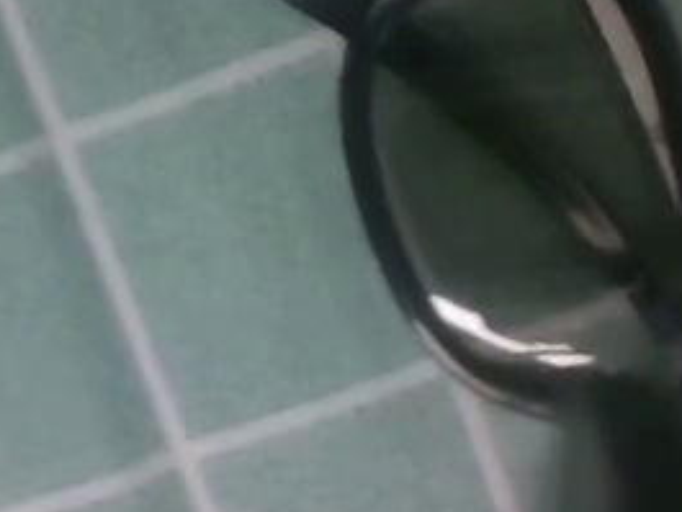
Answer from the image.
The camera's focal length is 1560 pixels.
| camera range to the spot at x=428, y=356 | 22.1cm |
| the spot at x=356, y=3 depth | 21.1cm |
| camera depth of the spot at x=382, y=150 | 21.4cm |
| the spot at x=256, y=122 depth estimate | 21.4cm |
